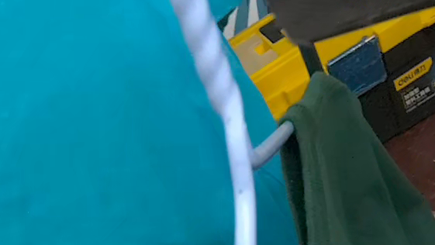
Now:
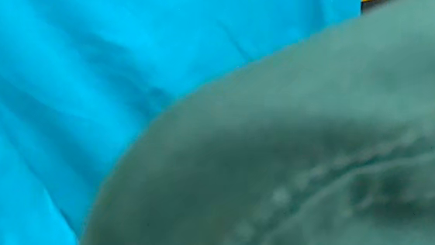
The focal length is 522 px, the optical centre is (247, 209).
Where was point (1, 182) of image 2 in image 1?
out of view
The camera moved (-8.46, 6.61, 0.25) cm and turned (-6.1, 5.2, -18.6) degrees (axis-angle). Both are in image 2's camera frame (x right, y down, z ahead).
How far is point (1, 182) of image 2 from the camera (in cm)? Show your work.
In image 1: out of view, so can't triangulate
Estimated depth ≈ 23.5 cm
